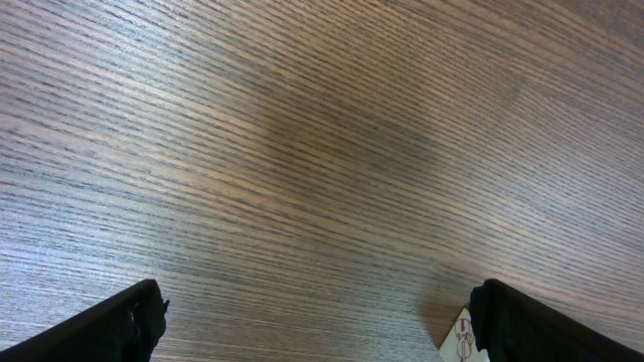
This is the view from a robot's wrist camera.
The estimated depth of point (361,176) from the camera is 5.6 inches.
In this image, the depth of point (22,297) is roughly 4.9 inches.
The actual distance between point (429,179) and point (547,263) is close to 3.8 inches.
